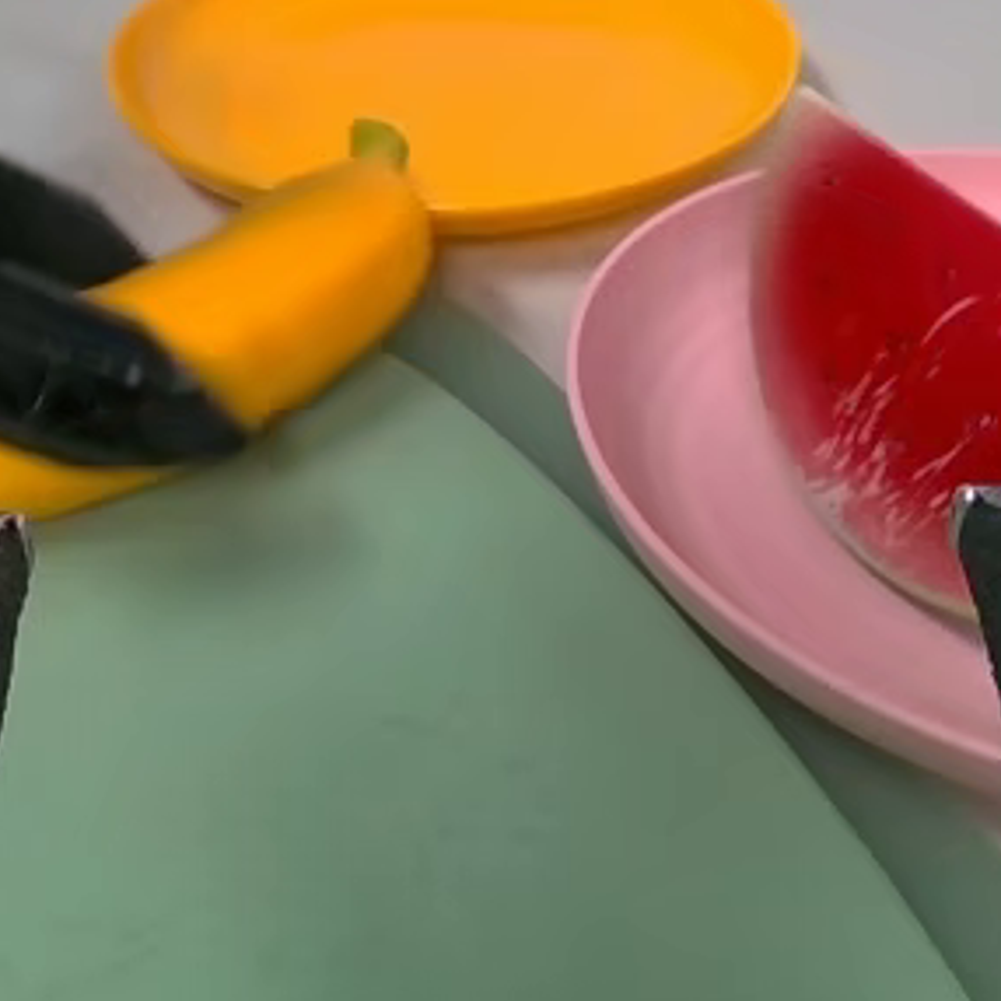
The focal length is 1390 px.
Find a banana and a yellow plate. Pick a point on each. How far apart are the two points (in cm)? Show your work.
Banana: pixel (267, 306), depth: about 26.2 cm
Yellow plate: pixel (572, 71), depth: about 40.3 cm
Difference in the image plane: about 11.6 cm
Depth difference = 40.3 - 26.2 = 14.1 cm
Distance = sqrt(difference in the image plane^2 + depth difference^2) = sqrt(11.6^2 + 14.1^2) = 18.3 cm
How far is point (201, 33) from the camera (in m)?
0.429
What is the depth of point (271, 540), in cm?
26.0
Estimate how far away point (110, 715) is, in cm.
23.0
